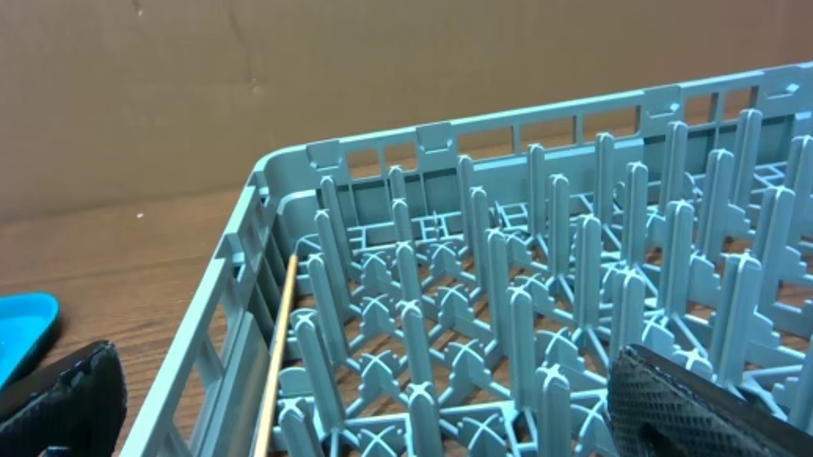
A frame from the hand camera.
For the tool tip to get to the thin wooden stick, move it six centimetres to the left, seventeen centimetres down and fourteen centimetres forward.
